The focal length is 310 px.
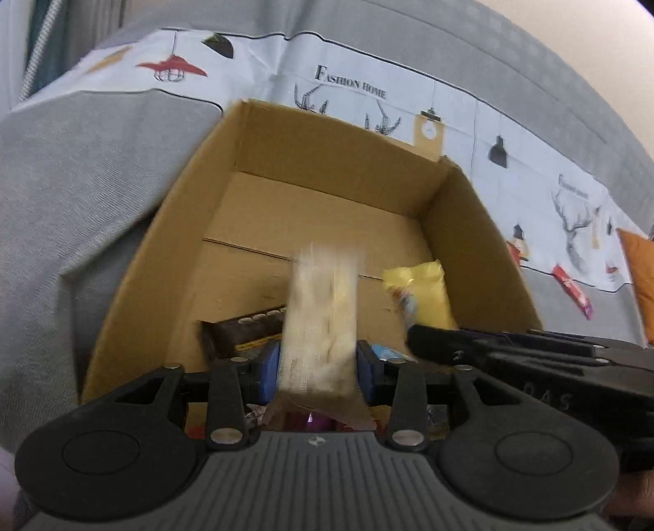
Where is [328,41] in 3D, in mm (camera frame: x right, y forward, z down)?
(5, 431, -386)

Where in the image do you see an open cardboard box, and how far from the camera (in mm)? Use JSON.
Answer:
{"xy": [319, 157], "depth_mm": 364}

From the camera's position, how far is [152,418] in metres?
0.059

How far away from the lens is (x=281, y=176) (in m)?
0.383

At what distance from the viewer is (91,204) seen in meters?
0.118

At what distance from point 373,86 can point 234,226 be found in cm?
35.2

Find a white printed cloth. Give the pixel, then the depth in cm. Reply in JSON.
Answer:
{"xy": [368, 86], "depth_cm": 46.0}

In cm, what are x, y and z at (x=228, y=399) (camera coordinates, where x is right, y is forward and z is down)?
(-2.6, 7.3, 3.5)

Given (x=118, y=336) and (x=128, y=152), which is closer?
(x=118, y=336)

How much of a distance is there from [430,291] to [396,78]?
0.449 meters

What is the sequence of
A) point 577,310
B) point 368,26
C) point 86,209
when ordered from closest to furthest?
point 86,209 → point 368,26 → point 577,310

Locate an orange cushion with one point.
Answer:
[642,281]

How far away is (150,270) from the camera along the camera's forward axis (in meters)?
0.151

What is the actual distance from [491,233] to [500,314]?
8.8 centimetres

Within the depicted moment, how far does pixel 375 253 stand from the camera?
0.358 meters

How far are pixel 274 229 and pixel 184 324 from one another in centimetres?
14.7

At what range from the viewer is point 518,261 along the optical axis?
1.653 ft

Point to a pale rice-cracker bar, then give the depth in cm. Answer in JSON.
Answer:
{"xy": [323, 322], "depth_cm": 14.4}

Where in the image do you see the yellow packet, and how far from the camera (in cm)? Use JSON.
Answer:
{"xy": [418, 293], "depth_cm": 19.0}

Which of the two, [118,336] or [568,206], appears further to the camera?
[568,206]

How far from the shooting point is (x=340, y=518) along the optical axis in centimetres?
3.8

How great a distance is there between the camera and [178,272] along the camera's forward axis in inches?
8.24
